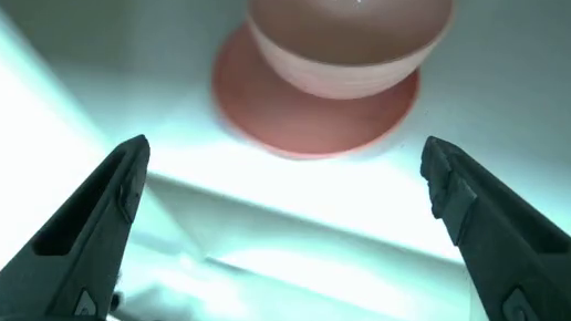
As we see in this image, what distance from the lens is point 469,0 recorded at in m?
0.33

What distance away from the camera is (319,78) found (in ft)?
0.78

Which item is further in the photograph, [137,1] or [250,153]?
[137,1]

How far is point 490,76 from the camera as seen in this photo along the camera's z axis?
29.1 centimetres

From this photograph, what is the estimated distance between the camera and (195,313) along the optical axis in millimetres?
605

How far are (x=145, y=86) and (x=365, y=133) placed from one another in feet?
0.64

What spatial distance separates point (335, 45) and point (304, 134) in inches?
3.71

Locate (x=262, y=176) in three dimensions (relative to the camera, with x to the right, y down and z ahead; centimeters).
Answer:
(-1.8, 1.2, 26.8)

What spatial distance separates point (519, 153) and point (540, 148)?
1.5cm

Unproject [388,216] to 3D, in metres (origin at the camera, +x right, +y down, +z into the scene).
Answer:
(0.070, 0.038, 0.251)

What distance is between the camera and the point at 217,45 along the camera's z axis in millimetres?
326

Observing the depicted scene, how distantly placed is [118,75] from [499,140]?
320mm

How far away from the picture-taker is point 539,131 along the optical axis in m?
0.27

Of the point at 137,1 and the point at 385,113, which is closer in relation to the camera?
the point at 385,113

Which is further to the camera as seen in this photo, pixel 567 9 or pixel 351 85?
pixel 567 9

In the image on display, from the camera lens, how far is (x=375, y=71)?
0.733 ft

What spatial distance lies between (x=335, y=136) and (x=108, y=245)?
19.6cm

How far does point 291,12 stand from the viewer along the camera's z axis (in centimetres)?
29.8

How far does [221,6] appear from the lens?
350 millimetres

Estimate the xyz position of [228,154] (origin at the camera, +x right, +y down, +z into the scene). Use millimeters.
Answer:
(-45, -4, 277)

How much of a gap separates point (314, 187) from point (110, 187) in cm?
18.5
